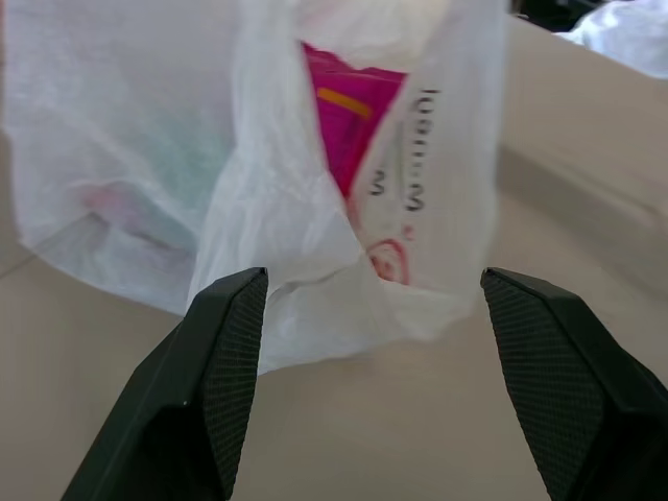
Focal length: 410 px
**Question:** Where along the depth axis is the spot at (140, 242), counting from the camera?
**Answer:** approximately 19.7 cm

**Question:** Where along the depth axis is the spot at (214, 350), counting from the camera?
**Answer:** approximately 6.4 cm

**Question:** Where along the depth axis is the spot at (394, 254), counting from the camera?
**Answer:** approximately 17.1 cm

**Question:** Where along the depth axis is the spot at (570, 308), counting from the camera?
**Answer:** approximately 7.4 cm

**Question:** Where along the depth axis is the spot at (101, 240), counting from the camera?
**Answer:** approximately 19.6 cm

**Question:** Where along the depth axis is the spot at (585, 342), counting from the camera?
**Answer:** approximately 6.7 cm

